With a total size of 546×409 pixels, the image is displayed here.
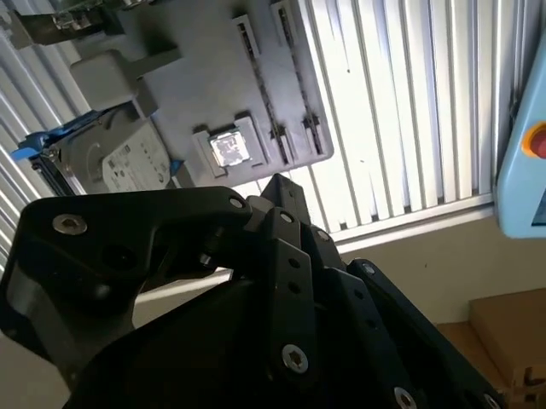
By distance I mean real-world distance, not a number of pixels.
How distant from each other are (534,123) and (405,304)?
322mm

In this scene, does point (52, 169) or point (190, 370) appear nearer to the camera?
point (190, 370)

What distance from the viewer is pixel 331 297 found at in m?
0.09

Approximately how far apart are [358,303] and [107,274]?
0.06 meters

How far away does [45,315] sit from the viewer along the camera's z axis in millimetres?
67

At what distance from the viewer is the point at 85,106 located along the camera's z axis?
347mm

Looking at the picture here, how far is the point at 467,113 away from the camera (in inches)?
13.74

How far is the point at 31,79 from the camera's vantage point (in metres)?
0.33

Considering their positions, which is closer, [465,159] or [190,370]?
[190,370]

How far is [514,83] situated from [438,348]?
355 millimetres

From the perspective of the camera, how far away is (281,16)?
282mm

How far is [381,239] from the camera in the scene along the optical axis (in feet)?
1.40

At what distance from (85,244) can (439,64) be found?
0.36 meters

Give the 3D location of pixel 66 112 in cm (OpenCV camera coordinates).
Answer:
(-21.5, -9.6, 35.0)

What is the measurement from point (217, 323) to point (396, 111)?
334mm

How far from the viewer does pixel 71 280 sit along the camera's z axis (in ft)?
0.22

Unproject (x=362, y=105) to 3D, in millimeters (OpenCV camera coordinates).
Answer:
(92, -102, 346)

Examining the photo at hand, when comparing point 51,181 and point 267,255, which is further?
point 51,181

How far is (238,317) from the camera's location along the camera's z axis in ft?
0.25

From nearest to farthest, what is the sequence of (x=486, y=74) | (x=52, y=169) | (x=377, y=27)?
(x=52, y=169) < (x=377, y=27) < (x=486, y=74)

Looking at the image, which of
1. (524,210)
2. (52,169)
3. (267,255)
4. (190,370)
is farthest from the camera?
(524,210)

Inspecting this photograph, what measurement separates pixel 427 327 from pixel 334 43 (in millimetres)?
291

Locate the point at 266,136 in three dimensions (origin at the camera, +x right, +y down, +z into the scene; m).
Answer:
(-0.006, -0.070, 0.350)
